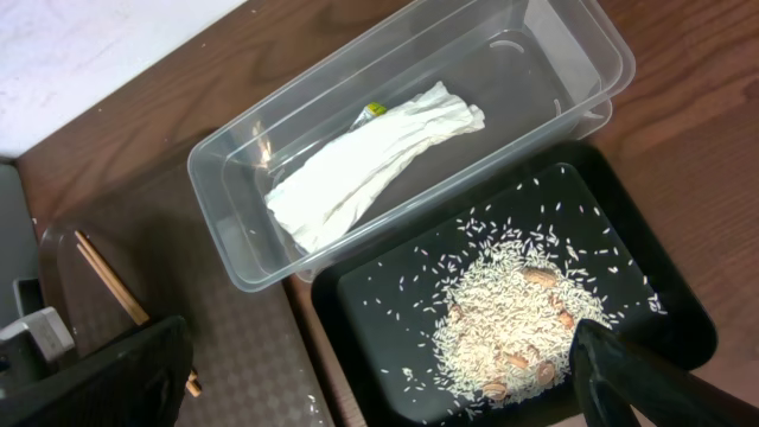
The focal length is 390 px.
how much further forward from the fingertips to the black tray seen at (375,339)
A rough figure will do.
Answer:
21cm
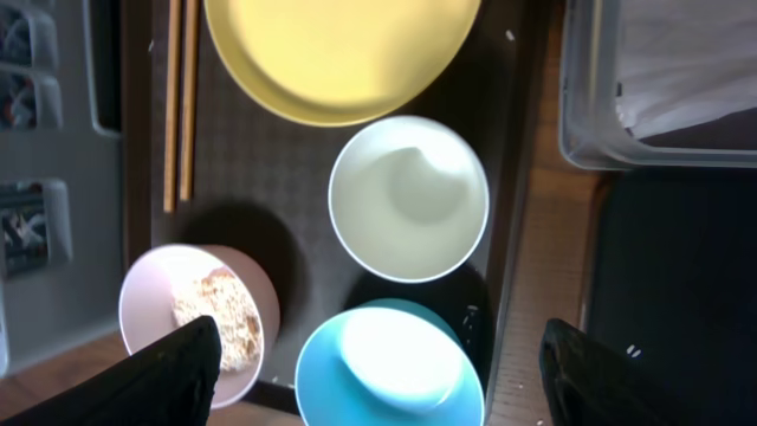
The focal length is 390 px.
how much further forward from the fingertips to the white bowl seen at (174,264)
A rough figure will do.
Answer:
17cm
